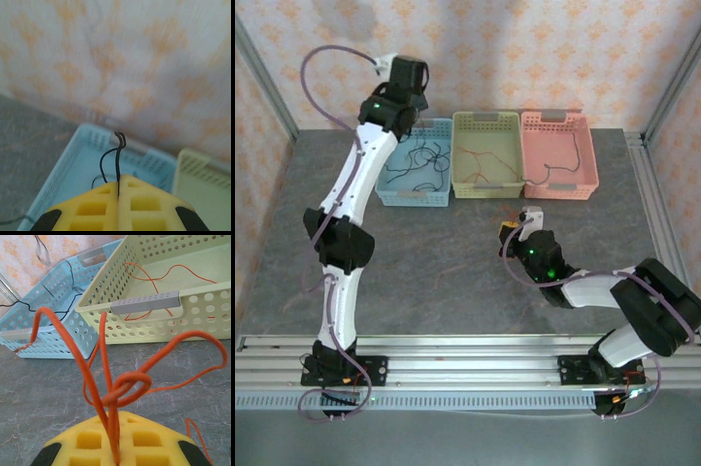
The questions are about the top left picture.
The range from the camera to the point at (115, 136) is 372mm.
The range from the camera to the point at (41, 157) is 414mm.
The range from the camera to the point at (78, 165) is 411mm.
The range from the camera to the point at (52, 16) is 275mm.
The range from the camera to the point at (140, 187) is 78mm.
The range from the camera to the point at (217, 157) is 396mm.
